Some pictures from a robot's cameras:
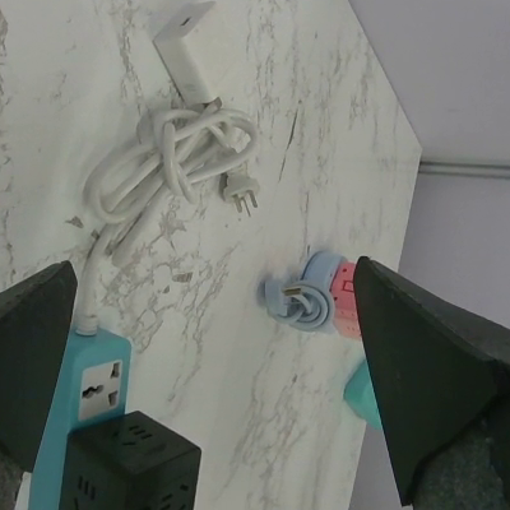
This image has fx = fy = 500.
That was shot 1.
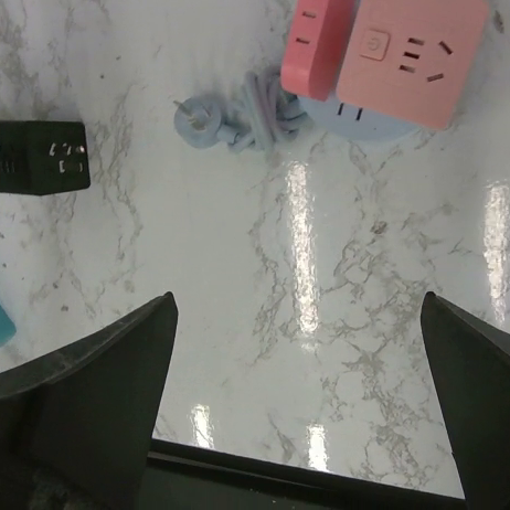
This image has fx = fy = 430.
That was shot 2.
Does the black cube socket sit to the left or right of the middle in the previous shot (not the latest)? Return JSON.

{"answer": "left"}

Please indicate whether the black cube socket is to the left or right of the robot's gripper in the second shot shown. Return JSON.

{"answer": "left"}

